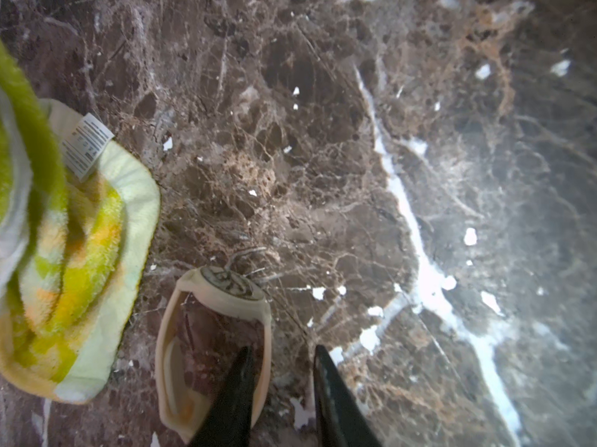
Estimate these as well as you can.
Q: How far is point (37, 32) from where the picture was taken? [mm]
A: 176 mm
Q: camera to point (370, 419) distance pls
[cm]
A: 10.9 cm
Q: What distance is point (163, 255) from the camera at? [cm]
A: 13.6 cm
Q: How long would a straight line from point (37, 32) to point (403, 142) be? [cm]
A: 27.6 cm
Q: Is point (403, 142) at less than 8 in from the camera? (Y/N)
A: Y
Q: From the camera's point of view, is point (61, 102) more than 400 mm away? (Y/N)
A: N
